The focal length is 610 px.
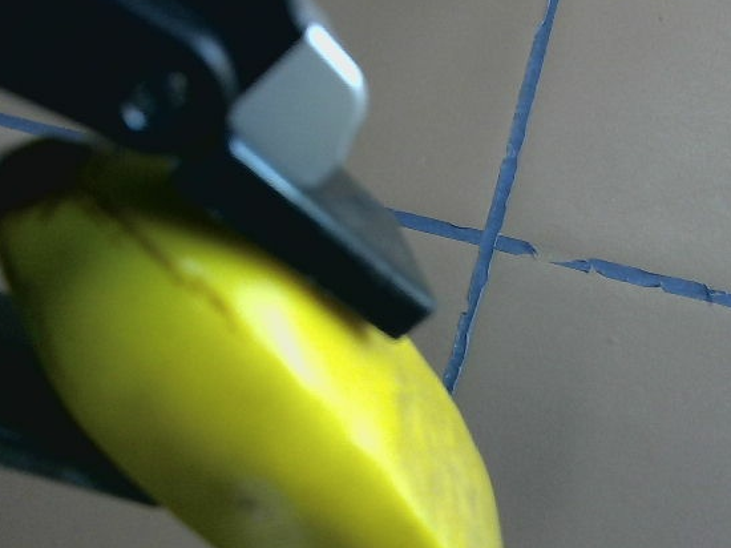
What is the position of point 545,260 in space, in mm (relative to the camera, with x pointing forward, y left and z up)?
(362, -107, 8)

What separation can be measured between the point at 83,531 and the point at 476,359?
0.238m

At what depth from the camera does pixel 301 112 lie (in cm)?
7.2

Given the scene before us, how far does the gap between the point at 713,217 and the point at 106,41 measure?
0.376m

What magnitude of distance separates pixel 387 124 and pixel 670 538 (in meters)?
0.287

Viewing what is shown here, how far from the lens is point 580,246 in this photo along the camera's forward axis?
362 millimetres

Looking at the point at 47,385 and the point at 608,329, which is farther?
the point at 608,329

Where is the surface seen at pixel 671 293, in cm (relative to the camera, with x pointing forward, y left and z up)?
(34.7, -17.4, -1.1)

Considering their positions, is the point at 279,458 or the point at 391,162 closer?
the point at 279,458

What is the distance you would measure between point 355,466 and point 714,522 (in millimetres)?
301

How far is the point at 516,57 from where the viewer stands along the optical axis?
410mm

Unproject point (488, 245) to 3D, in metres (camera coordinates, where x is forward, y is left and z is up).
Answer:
(0.370, -0.074, 0.017)

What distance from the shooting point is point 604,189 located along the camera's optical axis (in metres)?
0.372

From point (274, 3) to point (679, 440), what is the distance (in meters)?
0.332

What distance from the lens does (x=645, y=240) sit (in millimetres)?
359

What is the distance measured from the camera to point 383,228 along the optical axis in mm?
98

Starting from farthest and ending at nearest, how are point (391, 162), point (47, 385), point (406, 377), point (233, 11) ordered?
point (391, 162) → point (406, 377) → point (47, 385) → point (233, 11)

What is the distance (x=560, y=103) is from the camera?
395 mm

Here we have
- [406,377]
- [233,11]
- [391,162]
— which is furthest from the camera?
[391,162]

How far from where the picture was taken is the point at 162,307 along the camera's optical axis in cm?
7.6

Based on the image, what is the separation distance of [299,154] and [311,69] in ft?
0.037

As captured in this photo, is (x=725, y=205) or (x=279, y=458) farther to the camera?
(x=725, y=205)

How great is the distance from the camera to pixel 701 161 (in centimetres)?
37.0
